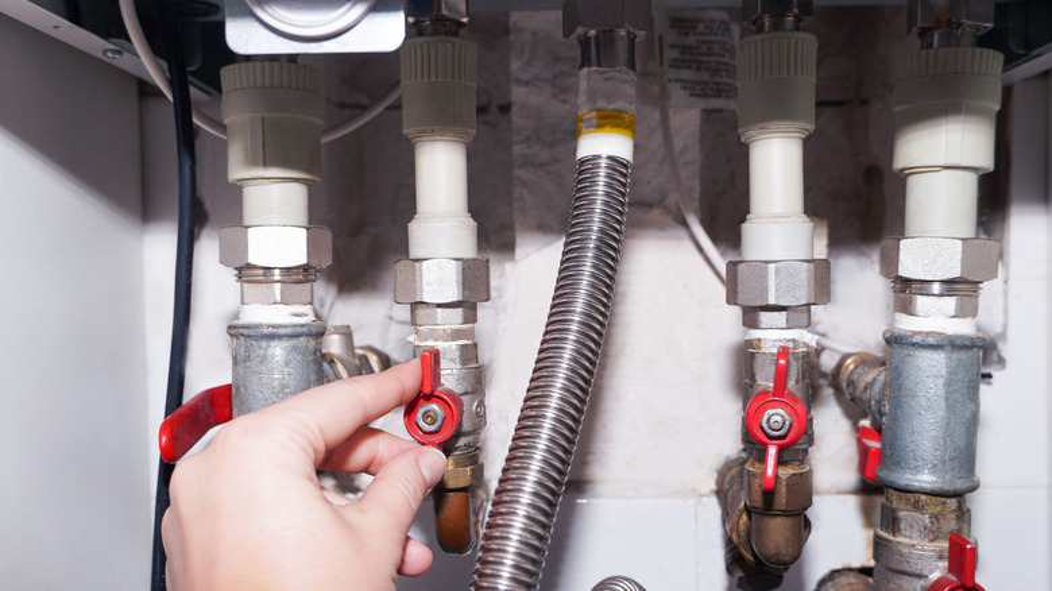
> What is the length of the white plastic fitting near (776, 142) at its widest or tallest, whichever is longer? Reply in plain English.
8.1 cm or so.
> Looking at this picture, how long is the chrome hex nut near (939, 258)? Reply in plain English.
4.2 cm, roughly.
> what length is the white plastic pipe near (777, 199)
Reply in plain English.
Probably 4.7 cm.
